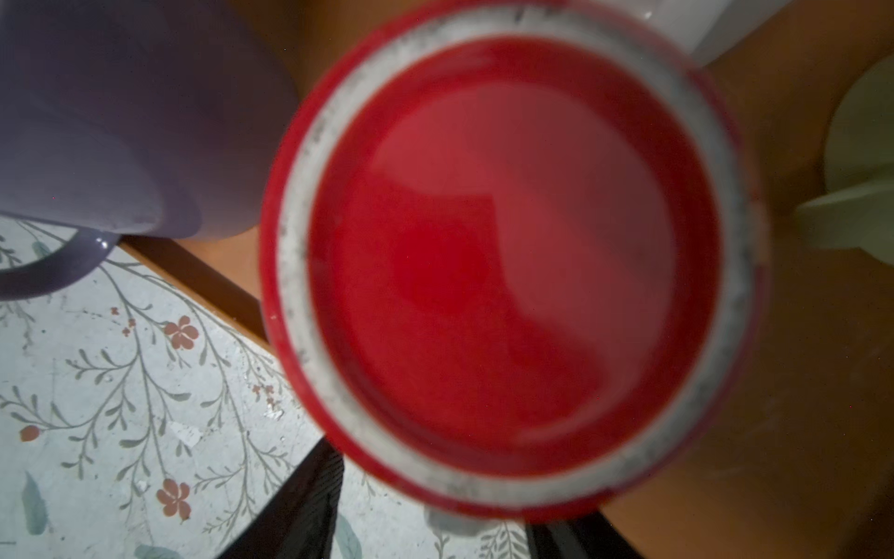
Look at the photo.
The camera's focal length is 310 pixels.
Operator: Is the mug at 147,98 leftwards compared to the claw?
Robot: Yes
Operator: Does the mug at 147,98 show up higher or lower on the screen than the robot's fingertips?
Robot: In the shot, the mug at 147,98 appears higher than the robot's fingertips.
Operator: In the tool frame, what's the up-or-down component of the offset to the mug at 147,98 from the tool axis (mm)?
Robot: I'd say 90 mm up.
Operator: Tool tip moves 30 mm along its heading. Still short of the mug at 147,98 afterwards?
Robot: No
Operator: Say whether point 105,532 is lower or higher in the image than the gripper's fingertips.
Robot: In the image, point 105,532 appears lower than the gripper's fingertips.
